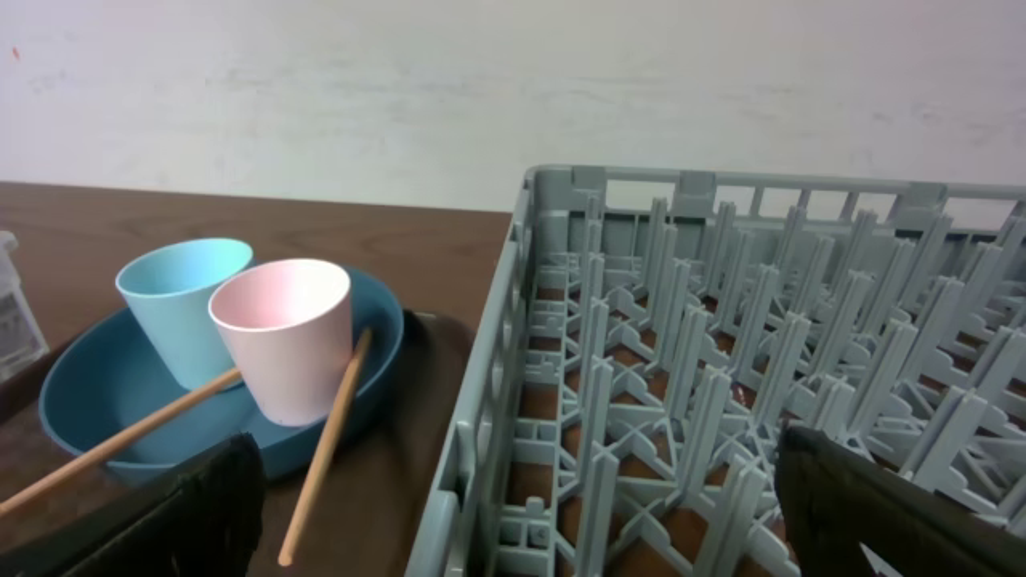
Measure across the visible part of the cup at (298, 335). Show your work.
Actual span ≈ 6.7 cm
Edge pixels: (239, 367), (350, 309)
Span in the image = √((350 - 239)² + (367 - 309)²) = 125 px
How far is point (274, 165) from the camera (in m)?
0.642
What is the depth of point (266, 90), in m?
0.595
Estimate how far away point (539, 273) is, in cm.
47.0
